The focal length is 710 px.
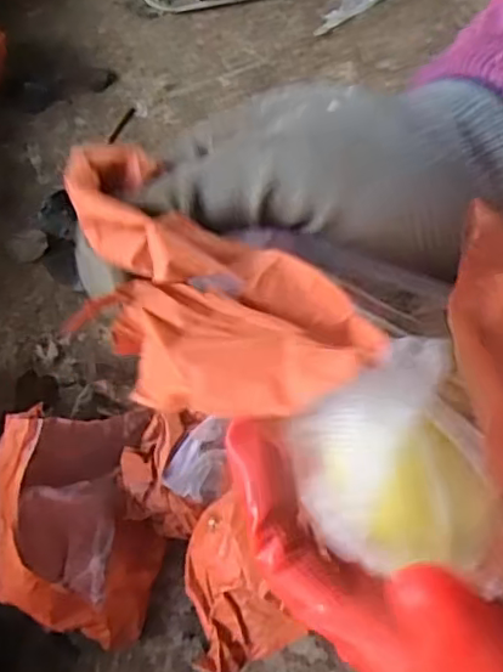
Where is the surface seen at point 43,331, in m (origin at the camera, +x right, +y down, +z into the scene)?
(-0.164, -0.004, 0.554)

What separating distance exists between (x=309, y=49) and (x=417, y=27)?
4.24 inches

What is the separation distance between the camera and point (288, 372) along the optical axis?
14.8cm

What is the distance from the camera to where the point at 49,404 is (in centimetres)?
52.5

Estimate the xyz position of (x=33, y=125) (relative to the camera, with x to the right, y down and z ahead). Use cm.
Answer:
(-19.8, -19.1, 62.9)

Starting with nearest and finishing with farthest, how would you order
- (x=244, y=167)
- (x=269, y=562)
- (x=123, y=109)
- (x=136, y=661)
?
(x=244, y=167)
(x=269, y=562)
(x=136, y=661)
(x=123, y=109)

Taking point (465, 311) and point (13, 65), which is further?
point (13, 65)

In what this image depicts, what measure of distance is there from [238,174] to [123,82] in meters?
0.522

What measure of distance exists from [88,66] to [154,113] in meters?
0.089

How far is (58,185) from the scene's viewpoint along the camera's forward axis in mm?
608

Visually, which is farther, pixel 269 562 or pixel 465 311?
pixel 269 562

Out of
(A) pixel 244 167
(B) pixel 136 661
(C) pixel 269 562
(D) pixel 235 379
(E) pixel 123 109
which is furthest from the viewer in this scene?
(E) pixel 123 109

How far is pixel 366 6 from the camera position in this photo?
2.212ft

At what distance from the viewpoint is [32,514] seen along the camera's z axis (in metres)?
0.468

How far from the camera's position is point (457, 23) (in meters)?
0.666

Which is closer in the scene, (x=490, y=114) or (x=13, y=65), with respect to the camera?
(x=490, y=114)

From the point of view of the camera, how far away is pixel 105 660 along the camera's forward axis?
1.527ft

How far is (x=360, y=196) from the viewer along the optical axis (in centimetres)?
17.5

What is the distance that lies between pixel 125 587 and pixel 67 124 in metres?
0.402

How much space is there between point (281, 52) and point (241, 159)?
0.528 meters

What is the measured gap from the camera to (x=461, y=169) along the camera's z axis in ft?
0.587

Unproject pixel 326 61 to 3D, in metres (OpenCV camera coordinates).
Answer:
(0.070, -0.259, 0.654)

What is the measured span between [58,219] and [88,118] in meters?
0.114
